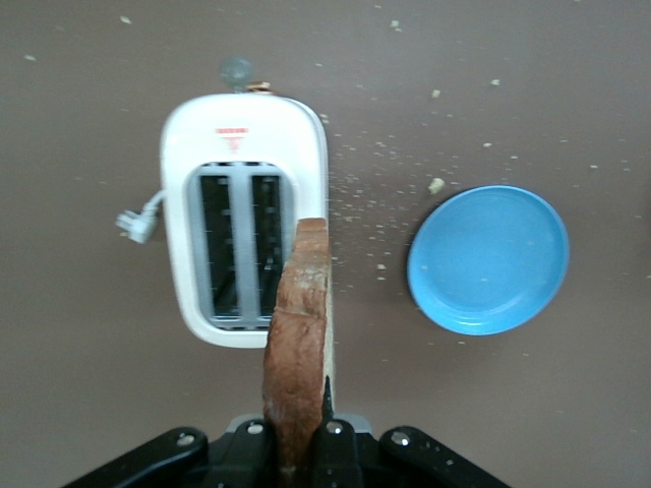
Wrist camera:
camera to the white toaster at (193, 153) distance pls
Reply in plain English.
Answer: Around 30.3 cm.
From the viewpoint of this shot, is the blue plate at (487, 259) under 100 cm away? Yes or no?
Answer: Yes
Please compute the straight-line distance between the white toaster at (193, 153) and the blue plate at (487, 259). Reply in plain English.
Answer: Just about 37.8 cm.
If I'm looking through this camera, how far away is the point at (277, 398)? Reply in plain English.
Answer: Its depth is about 11.4 cm.
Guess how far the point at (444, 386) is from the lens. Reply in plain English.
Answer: The depth is 57.2 cm.
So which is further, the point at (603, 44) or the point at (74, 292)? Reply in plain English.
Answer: The point at (74, 292), by depth.
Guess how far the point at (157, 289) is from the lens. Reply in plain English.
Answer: The camera is 51.5 cm from the point at (157, 289).
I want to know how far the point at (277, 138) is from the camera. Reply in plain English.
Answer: About 30.2 cm from the camera.
